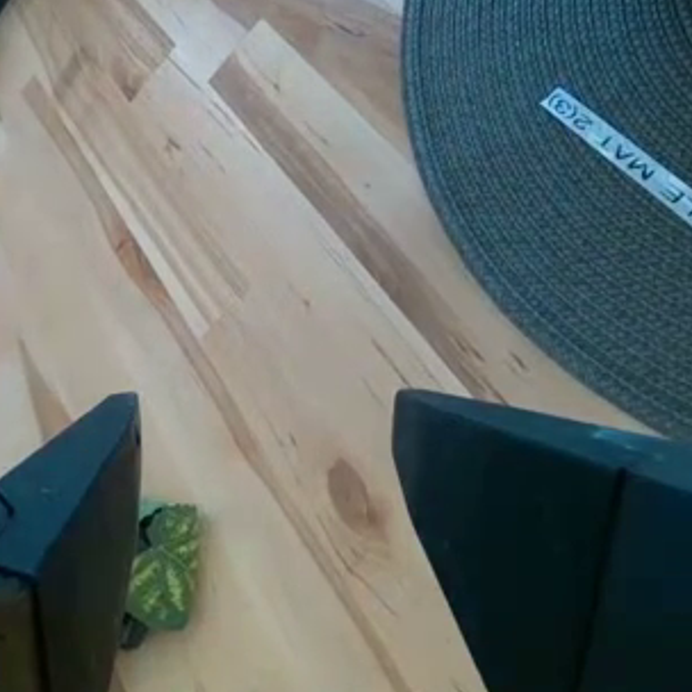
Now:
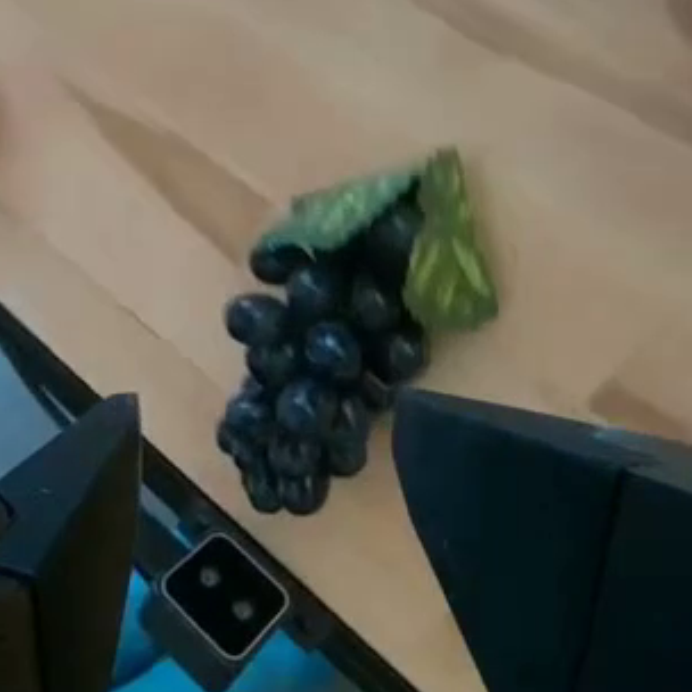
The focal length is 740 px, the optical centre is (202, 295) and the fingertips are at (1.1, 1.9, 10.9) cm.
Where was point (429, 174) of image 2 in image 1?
[162, 516]
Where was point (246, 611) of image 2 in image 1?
out of view
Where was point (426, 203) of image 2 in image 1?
[153, 535]
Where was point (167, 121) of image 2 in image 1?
[58, 386]
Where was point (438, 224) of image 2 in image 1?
[160, 549]
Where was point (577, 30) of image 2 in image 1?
[283, 465]
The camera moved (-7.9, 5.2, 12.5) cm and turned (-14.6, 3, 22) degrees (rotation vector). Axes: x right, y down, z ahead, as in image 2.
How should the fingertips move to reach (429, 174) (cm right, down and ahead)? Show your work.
Match in image 1: (162, 516)
Lens distortion: small
Corrected for the turn = (162, 516) rotated by (14.6, -3, -22) degrees = (174, 332)
Shift in x = 174 − 429 = -255 px
Pixels from centre = 174 − 202 = -28 px
Depth = (focal length × move right − pixels from centre × move ahead) / shift = (740 × (-7.9) − (-28) × 12.5) / (-255) = (-5846 − (-350)) / (-255) = -5496 / (-255) = 21.6 cm
Right of the camera = (x − centre x) × depth / focal length = (429 − 202) × 21.6 / 740 = 6.6 cm
Down from the camera = (y − centre y) × depth / focal length = (174 − 295) × 21.6 / 740 = -3.5 cm
Offset = (right, down, depth) − fingertips = (6.6, -3.5, 21.6) − (1.1, 1.9, 10.9) = (5.5, -5.4, 10.7) cm
Between the fingers? no
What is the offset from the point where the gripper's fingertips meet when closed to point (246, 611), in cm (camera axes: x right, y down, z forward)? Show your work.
Match in image 1: out of view, so can't triangulate
Estimated depth ≈ 29.0 cm
Right of the camera = (x − centre x) × depth / focal length = (246 − 202) × 29.0 / 740 = 1.7 cm
Down from the camera = (y − centre y) × depth / focal length = (611 − 295) × 29.0 / 740 = 12.4 cm
Offset = (right, down, depth) − fingertips = (1.7, 12.4, 29.0) − (1.1, 1.9, 10.9) = (0.6, 10.5, 18.1) cm
Between the fingers? no
